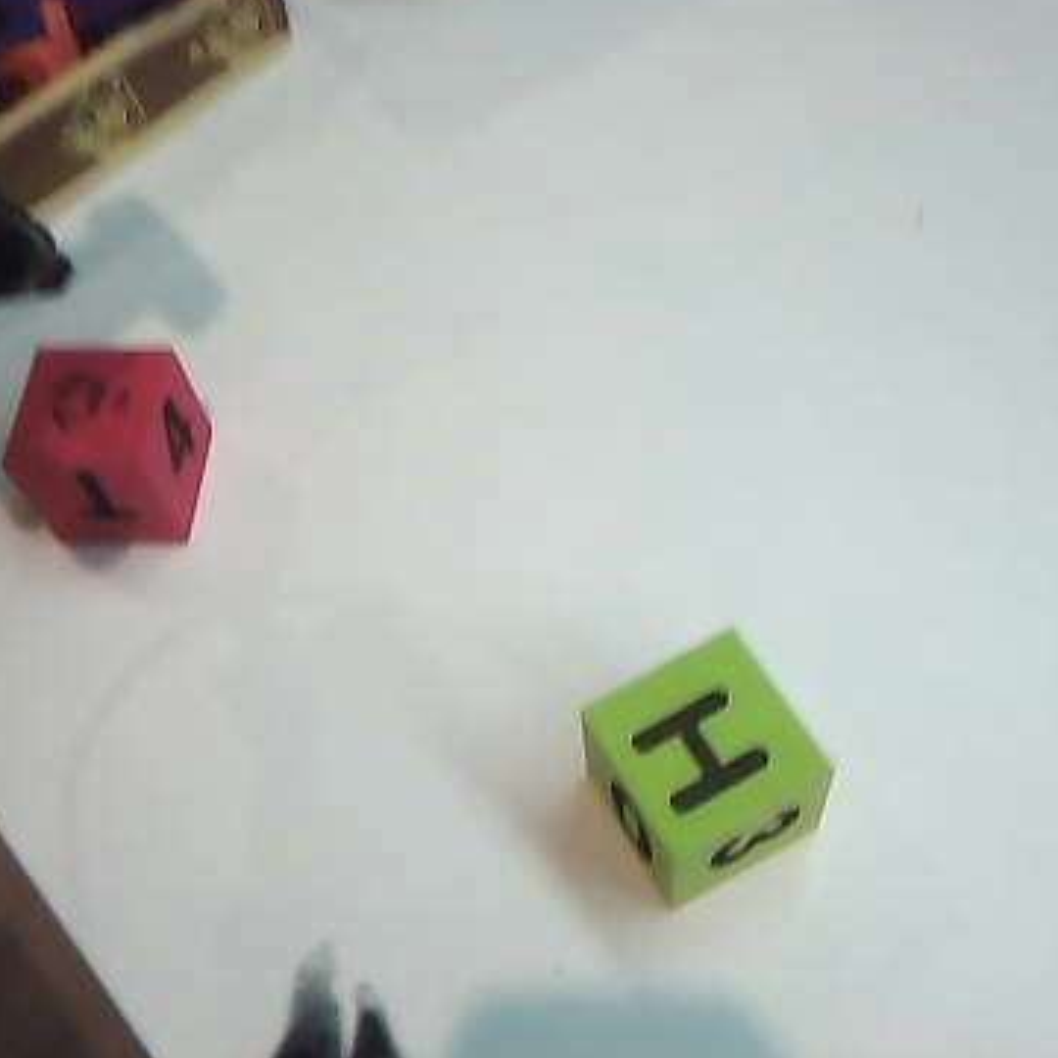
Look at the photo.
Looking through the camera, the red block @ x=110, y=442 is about 44.7 centimetres away.
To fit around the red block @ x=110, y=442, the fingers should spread 7.0 centimetres.
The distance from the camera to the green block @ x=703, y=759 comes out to 36.8 centimetres.
